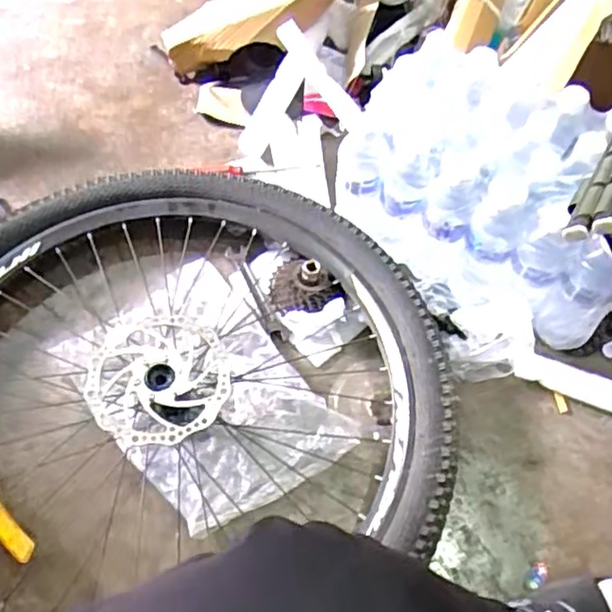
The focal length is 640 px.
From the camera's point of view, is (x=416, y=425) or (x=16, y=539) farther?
(x=416, y=425)

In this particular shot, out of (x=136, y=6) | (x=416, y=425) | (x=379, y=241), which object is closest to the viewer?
(x=416, y=425)

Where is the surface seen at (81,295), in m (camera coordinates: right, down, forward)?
(-0.296, -0.013, 0.852)

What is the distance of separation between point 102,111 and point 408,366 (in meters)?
0.64

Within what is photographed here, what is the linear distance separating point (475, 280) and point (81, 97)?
688 mm

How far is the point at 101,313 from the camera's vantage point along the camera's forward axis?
2.766 ft

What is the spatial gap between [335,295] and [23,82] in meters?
0.66

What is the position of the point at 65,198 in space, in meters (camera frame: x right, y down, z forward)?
(-0.316, -0.142, 0.849)

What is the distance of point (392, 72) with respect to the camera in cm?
87.1

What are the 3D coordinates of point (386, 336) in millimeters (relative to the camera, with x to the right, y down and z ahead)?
(99, 37, 790)

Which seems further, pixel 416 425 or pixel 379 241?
pixel 379 241

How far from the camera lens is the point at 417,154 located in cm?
76.8

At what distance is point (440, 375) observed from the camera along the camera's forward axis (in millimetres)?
740

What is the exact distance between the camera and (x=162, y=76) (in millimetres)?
1079

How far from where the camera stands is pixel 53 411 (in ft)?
2.48

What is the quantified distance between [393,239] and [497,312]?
0.17 meters

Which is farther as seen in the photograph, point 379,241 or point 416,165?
point 379,241

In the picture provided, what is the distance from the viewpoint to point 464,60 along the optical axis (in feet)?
2.74

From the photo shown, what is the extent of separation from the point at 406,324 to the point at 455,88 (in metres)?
0.32

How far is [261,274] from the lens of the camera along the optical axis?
901mm

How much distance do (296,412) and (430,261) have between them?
307 millimetres

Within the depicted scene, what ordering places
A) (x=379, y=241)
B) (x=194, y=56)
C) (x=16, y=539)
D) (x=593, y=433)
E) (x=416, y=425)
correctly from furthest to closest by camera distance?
(x=194, y=56) > (x=379, y=241) > (x=593, y=433) > (x=416, y=425) > (x=16, y=539)

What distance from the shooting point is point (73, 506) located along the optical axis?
0.71 meters
